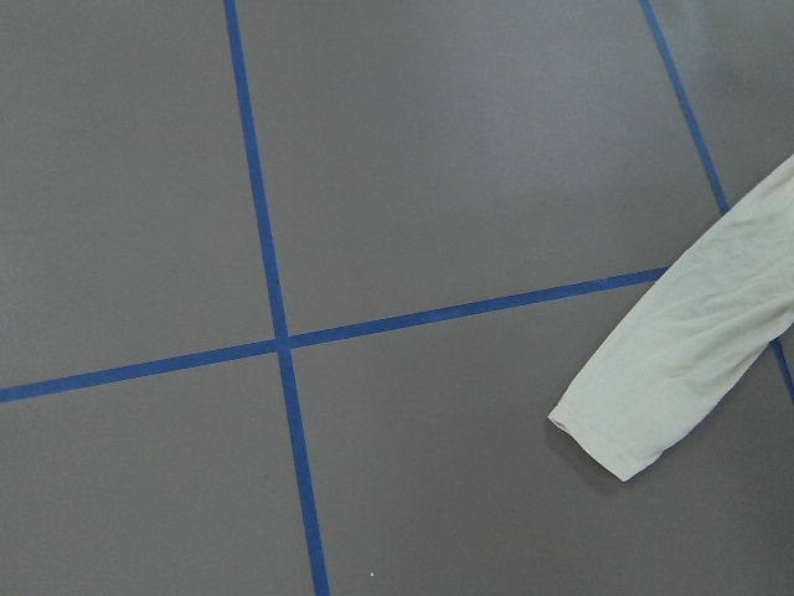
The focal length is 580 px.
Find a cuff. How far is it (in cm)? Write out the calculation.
Position in the image: (603, 445)
Opposite edges: (548, 416), (639, 471)
Size in the image = √((639 − 548)² + (471 − 416)²) = 106 px
True size ≈ 8.0 cm
Depth = focal length × true size / size in the image = 580 × 8.0 / 106 = 43.8 cm
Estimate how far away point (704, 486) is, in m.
0.445
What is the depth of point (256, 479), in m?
0.408
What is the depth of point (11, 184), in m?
0.444
